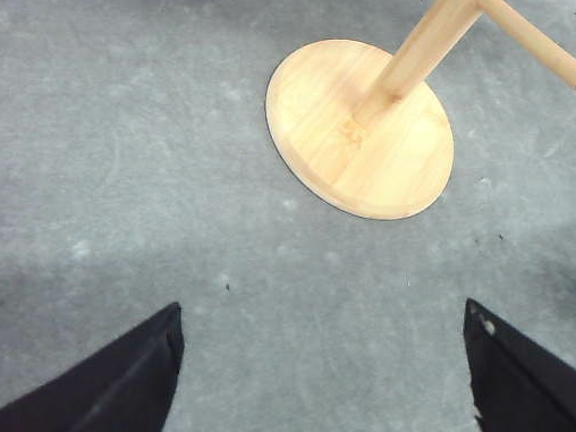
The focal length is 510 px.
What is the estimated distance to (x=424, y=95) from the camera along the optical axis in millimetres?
407

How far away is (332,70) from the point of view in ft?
1.264

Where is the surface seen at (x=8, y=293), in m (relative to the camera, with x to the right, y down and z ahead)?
(-0.136, 0.037, 0.266)

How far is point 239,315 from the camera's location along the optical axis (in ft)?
0.982

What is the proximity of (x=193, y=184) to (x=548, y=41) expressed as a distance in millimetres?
210

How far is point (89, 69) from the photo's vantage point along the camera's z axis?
33.1 centimetres

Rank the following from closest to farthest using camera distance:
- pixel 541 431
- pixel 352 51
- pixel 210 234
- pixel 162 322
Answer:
pixel 541 431 < pixel 162 322 < pixel 210 234 < pixel 352 51

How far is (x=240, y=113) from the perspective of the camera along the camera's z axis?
14.03 inches

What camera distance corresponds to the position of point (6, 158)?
0.958 ft

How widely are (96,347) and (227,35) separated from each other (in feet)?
0.765

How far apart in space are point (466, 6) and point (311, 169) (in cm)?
13.8

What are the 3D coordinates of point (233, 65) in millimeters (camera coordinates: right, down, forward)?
(-39, -109, 371)

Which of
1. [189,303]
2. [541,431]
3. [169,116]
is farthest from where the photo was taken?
[169,116]

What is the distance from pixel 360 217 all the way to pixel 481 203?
0.112m

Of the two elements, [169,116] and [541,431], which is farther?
[169,116]

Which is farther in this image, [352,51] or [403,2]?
[403,2]

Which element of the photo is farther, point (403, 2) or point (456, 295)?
point (403, 2)

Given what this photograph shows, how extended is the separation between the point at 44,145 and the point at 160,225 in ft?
0.256

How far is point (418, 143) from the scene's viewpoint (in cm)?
38.3

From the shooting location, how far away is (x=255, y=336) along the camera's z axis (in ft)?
0.976

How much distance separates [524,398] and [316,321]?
224 millimetres

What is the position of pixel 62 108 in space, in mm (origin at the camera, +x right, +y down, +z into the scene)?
(-133, -64, 315)

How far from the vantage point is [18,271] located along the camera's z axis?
272 mm
